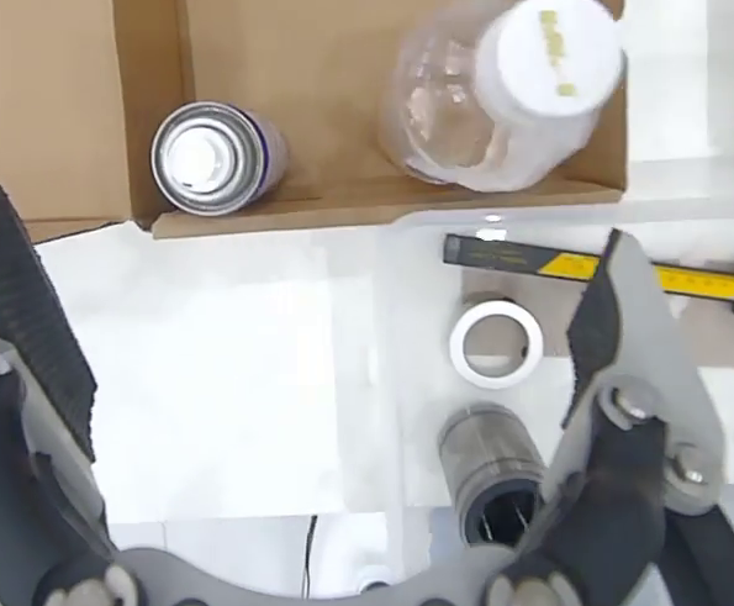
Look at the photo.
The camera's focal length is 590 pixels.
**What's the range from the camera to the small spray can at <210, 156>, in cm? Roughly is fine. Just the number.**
21

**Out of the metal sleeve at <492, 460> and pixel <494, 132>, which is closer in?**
pixel <494, 132>

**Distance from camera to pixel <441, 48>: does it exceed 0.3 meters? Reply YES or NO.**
NO

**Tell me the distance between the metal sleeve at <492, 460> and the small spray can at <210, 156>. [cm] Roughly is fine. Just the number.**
19

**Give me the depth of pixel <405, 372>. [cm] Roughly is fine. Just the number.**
35

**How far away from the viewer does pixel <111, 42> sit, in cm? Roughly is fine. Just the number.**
23

